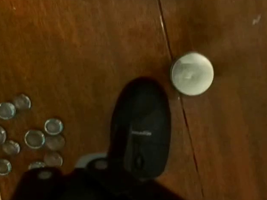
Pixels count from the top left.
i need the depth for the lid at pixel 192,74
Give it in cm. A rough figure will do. 31 centimeters
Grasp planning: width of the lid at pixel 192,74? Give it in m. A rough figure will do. 0.04 meters
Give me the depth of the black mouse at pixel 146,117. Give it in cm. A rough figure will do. 30 centimeters
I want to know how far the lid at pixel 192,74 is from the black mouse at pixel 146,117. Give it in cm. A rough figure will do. 6 centimeters
